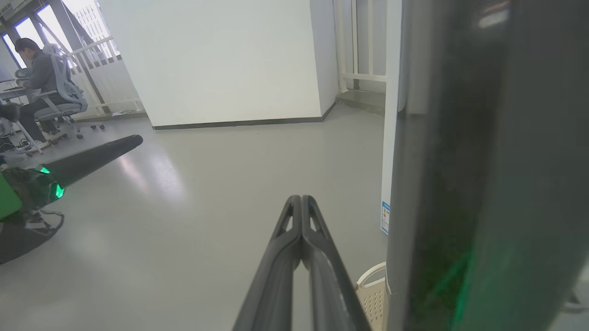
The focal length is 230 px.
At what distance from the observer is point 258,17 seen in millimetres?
1522

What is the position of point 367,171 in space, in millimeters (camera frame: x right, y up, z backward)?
(338, -32, -1035)

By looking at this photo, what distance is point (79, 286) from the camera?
0.655 meters

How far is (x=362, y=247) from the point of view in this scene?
0.665 meters

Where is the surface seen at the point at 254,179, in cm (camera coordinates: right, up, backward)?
(-19.1, -7.5, -110.7)

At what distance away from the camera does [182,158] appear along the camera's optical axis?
1482mm

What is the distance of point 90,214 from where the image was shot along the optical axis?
3.362ft

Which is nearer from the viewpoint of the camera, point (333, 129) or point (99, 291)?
point (99, 291)

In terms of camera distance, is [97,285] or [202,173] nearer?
[97,285]

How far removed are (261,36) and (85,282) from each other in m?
1.614

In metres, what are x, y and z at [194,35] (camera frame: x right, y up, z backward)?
(-0.761, 0.998, -1.721)

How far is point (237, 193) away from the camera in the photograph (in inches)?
39.75

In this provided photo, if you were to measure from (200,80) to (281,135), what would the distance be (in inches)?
36.02

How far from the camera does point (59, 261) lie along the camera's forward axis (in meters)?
0.764

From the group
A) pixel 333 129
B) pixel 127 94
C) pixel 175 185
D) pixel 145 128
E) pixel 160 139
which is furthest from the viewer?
pixel 127 94

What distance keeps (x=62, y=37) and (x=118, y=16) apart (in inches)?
60.47

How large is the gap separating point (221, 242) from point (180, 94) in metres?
1.754

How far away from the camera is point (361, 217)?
773 millimetres

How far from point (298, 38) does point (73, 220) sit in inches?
62.68

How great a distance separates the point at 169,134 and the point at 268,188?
152.9 cm

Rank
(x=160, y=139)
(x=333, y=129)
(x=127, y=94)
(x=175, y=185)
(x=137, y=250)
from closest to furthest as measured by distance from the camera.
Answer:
(x=137, y=250), (x=175, y=185), (x=333, y=129), (x=160, y=139), (x=127, y=94)

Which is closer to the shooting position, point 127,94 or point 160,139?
point 160,139

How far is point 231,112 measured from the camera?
1.967 meters
